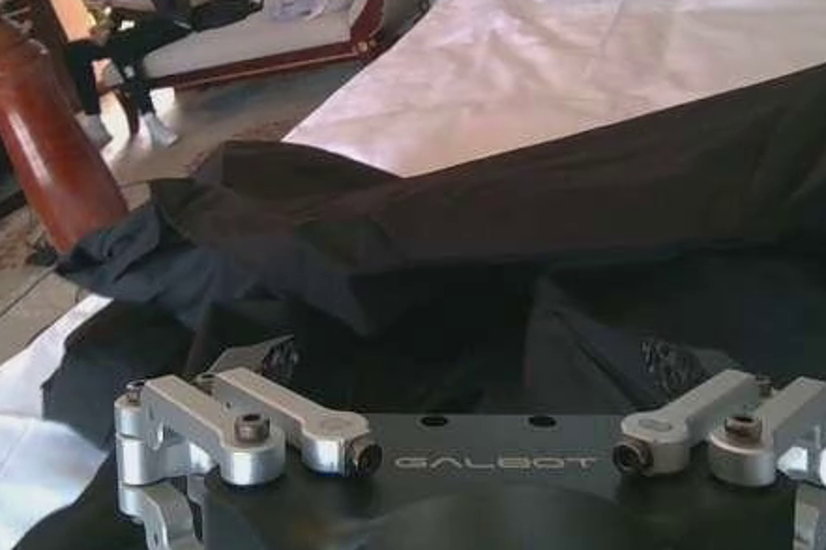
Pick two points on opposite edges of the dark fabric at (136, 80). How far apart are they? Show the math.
True span ≈ 42.1 cm
Edge pixels: (122, 30), (146, 111)
Span in the image = √((146 − 122)² + (111 − 30)²) = 84 px
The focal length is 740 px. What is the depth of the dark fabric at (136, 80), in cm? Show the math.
Distance from the camera = focal length × true span / span in the image = 740 × 42.1 / 84 = 370.9 cm
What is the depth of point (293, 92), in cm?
383.5
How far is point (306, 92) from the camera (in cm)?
376.4
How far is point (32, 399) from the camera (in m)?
0.53
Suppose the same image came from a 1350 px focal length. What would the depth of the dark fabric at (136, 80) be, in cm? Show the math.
Distance from the camera = focal length × true span / span in the image = 1350 × 42.1 / 84 = 676.6 cm
